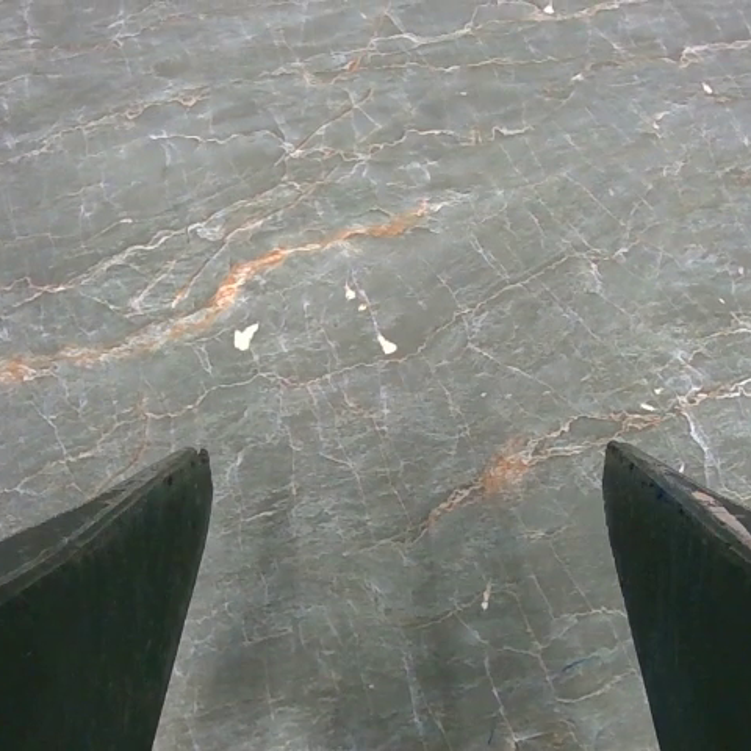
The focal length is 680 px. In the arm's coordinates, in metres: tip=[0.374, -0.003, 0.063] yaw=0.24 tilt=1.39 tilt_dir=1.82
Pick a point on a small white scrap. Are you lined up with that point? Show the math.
Small white scrap: at (244, 335)
Spot straight below the gripper: (412, 532)
Gap right in the picture ≈ -0.056 m
Gap up in the picture ≈ 0.066 m
Picture right, in the arm's axes = (cos(yaw), sin(yaw)) = (cos(0.24), sin(0.24)) = (0.971, 0.238)
Picture up, in the arm's axes = (-sin(yaw), cos(yaw)) = (-0.238, 0.971)
Move = gap right · picture right + gap up · picture up = -0.056 · (0.971, 0.238) + 0.066 · (-0.238, 0.971) = (-0.070, 0.051) m
New position = tip + move = (0.374, -0.003) + (-0.070, 0.051) = (0.304, 0.048) m
Distance to move = √((-0.070)² + 0.051²) = 0.087 m
Lined up (within 0.02 m)? 0.087 ≥ 0.02, so no
